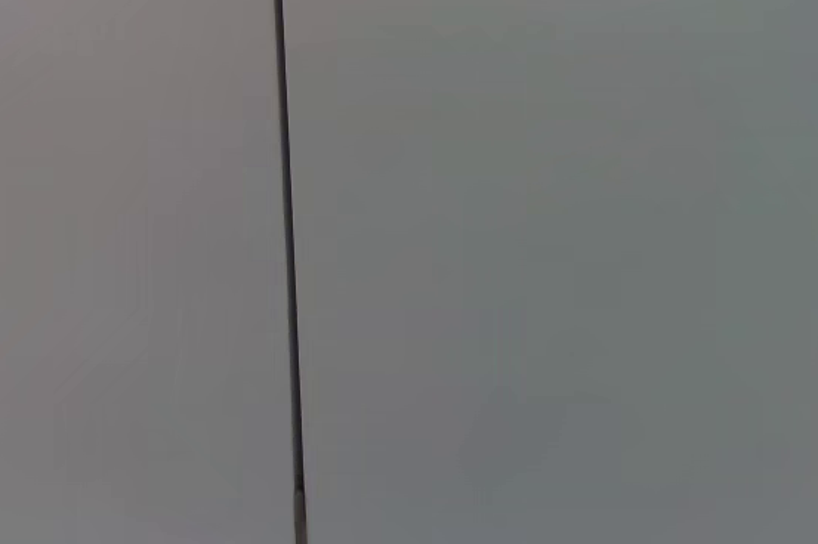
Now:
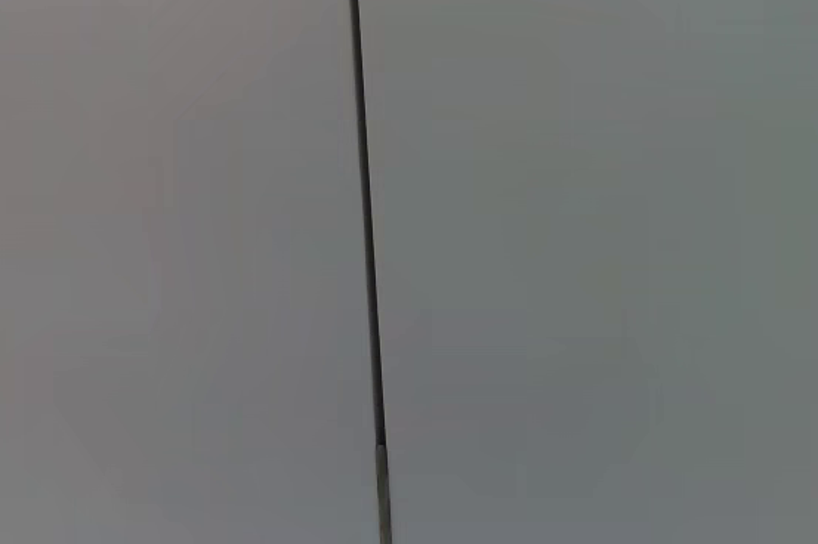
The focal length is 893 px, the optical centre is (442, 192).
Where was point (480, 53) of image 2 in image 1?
[397, 114]
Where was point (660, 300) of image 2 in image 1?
[563, 347]
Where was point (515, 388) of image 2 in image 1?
[427, 432]
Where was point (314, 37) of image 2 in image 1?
[240, 96]
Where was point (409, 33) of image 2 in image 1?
[330, 93]
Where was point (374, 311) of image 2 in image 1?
[294, 358]
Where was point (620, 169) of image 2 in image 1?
[526, 223]
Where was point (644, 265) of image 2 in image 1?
[548, 313]
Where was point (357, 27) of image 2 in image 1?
[282, 87]
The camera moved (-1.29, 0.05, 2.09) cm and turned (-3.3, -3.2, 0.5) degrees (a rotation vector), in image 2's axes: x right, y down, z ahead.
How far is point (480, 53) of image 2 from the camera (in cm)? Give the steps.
Match in image 1: (397, 114)
Lens distortion: small
Without the rotation = (397, 114) rotated by (3.3, 3.2, -0.5) degrees = (446, 62)
Disparity in x = 446 - 480 = -34 px
Pixels from centre = 446 - 442 = 4 px
Depth = (focal length * move right - pixels from centre * move ahead) / disparity = (893 * (-1.29) - 4 * 2.09) / (-34) = (-1151.97 - 8.36) / (-34) = -1160.33 / (-34) = 34.1 cm
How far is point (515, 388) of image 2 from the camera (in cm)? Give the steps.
Match in image 1: (427, 432)
Lens distortion: small
Without the rotation = (427, 432) rotated by (3.3, 3.2, -0.5) degrees = (479, 378)
Disparity in x = 479 - 515 = -36 px
Pixels from centre = 479 - 442 = 37 px
Depth = (focal length * move right - pixels from centre * move ahead) / disparity = (893 * (-1.29) - 37 * 2.09) / (-36) = (-1151.97 - 77.33) / (-36) = -1229.3 / (-36) = 34.1 cm
